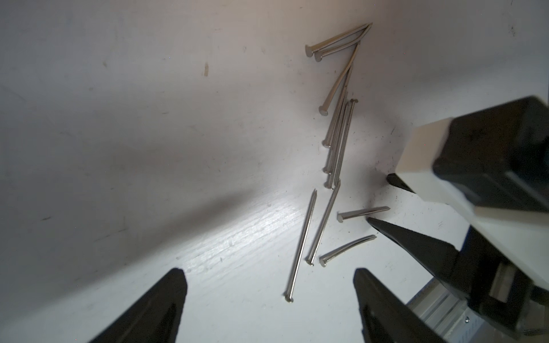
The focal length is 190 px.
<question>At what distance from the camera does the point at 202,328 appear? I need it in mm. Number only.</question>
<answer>135</answer>
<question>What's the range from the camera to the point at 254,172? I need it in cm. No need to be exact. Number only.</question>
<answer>14</answer>
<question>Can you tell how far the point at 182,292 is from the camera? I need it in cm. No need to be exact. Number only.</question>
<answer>10</answer>
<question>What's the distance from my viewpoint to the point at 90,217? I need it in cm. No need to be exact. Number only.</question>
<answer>10</answer>
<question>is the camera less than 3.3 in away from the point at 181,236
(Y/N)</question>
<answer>N</answer>
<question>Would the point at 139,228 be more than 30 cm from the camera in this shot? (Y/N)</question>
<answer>N</answer>
